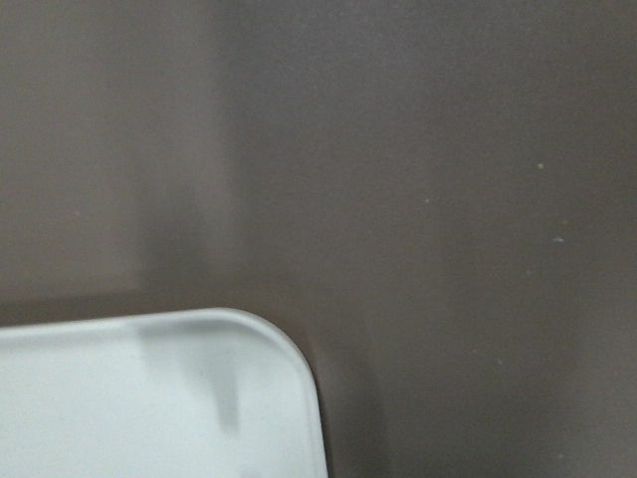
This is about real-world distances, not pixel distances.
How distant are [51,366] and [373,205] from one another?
0.140 metres

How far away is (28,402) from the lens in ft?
0.600

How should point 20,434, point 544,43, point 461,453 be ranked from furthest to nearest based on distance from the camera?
point 20,434 → point 461,453 → point 544,43

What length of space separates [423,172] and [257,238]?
62 millimetres

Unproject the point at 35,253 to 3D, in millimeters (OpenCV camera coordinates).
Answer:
(-109, 6, 176)

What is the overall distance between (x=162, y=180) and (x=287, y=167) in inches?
1.80

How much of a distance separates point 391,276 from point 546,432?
0.253 ft

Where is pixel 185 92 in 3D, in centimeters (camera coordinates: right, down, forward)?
(-4.7, -5.1, 16.0)

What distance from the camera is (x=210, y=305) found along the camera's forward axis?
0.557 feet

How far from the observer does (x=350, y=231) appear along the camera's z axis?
0.160 metres

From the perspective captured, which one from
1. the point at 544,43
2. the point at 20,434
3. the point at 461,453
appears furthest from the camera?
the point at 20,434

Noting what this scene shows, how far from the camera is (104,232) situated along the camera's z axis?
0.171 m

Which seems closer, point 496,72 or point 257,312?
point 496,72

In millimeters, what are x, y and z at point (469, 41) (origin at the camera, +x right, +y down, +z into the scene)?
(48, -63, 147)

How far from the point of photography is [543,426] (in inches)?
6.30

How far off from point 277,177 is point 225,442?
0.102m

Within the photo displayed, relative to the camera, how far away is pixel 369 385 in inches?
6.54

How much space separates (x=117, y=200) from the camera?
169 mm

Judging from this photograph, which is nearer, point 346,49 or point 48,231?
point 346,49

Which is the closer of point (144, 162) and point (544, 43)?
point (544, 43)

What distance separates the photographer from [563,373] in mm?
157

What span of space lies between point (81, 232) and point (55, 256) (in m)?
0.015

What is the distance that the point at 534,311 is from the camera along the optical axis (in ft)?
0.509
